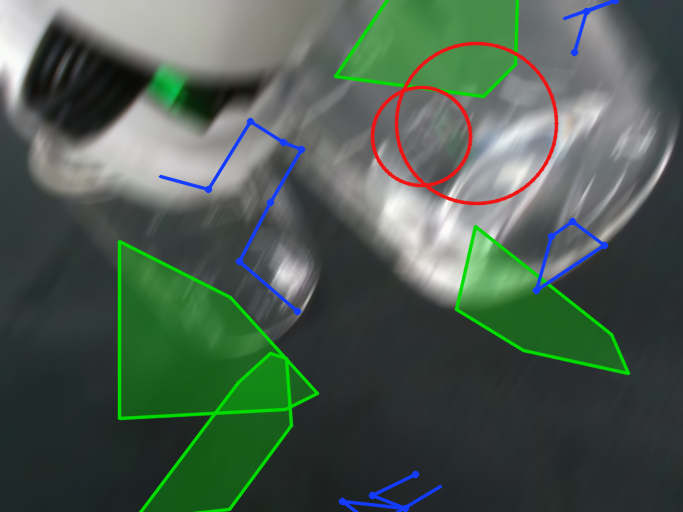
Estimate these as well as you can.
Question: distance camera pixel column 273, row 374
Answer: 24.4 centimeters

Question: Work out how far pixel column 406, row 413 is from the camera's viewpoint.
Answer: 22.1 centimeters

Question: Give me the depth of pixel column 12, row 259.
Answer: 32.3 centimeters

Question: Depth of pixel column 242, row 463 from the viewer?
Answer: 22.4 centimeters

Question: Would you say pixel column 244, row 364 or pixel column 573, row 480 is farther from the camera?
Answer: pixel column 244, row 364

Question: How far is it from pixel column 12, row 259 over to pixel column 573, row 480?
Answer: 27.2 centimeters

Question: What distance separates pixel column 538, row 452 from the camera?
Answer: 20.3 centimeters

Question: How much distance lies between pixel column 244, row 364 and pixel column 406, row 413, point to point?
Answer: 6.7 centimeters

